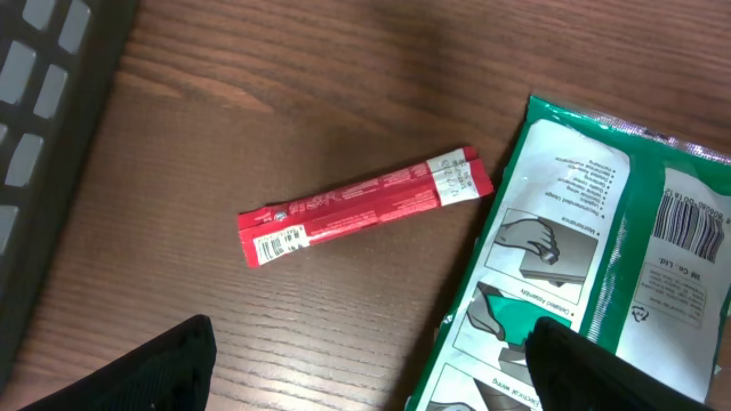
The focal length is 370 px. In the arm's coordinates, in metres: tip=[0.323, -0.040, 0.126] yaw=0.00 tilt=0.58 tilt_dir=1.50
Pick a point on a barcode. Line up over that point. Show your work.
Barcode: pixel (689, 227)
Going straight down, the gripper lands at: (354, 286)
Gap right in the image ≈ 0.183 m
Gap up in the image ≈ 0.036 m
Image right, in the arm's axes = (cos(yaw), sin(yaw)) = (cos(0.00), sin(0.00)) = (1.000, 0.000)
Image up, in the arm's axes = (-sin(yaw), cos(yaw)) = (0.000, 1.000)
Move = gap right × image right + gap up × image up = 0.183 × (1.000, 0.000) + 0.036 × (0.000, 1.000) = (0.183, 0.036) m
New position = tip + move = (0.323, -0.040) + (0.183, 0.036) = (0.506, -0.004) m
Distance to move = √(0.183² + 0.036²) = 0.187 m
Lined up before moving (within 0.02 m)? 0.187 ≥ 0.02, so no
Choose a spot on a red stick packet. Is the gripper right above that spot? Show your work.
Red stick packet: pixel (282, 227)
Going straight down, the gripper lands at: (354, 286)
Gap right in the image ≈ -0.045 m
Gap up in the image ≈ 0.035 m
Image right, in the arm's axes = (cos(yaw), sin(yaw)) = (cos(0.00), sin(0.00)) = (1.000, 0.000)
Image up, in the arm's axes = (-sin(yaw), cos(yaw)) = (0.000, 1.000)
Move = gap right × image right + gap up × image up = -0.045 × (1.000, 0.000) + 0.035 × (0.000, 1.000) = (-0.045, 0.035) m
New position = tip + move = (0.323, -0.040) + (-0.045, 0.035) = (0.278, -0.005) m
Distance to move = √((-0.045)² + 0.035²) = 0.057 m
Lined up (within 0.02 m)? 0.057 ≥ 0.02, so no
